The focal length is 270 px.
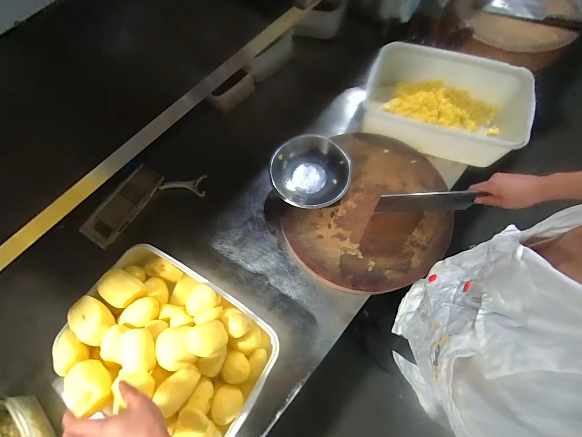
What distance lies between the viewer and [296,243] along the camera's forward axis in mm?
678

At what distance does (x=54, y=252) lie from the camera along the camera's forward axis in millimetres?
772

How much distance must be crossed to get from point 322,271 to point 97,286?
1.637ft

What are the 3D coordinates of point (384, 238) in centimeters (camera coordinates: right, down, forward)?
(23.5, 5.0, 68.1)

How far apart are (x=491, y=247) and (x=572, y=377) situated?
0.465 ft

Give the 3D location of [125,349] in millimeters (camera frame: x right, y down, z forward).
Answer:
(-323, 255, 530)

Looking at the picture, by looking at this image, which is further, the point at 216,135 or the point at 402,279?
the point at 216,135

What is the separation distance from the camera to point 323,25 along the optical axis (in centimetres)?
106.4

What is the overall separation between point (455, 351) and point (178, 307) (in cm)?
56.9

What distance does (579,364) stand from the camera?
0.167 meters

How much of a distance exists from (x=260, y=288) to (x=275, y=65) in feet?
2.753

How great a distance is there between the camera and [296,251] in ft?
2.207

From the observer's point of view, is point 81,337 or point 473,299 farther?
point 81,337

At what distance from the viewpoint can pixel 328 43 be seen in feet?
3.515

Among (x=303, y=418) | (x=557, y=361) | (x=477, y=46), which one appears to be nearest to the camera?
(x=557, y=361)

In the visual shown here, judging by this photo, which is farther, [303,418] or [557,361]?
[303,418]

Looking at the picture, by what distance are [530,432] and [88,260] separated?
3.188ft

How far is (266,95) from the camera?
43.87 inches

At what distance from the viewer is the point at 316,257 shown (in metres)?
0.662

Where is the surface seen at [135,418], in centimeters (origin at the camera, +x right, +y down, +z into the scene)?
(-21.1, 27.2, 36.9)

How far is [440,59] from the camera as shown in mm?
828

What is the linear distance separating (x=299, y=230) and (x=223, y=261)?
0.238 metres

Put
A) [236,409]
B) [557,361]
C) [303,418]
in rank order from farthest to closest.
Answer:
[303,418] → [236,409] → [557,361]
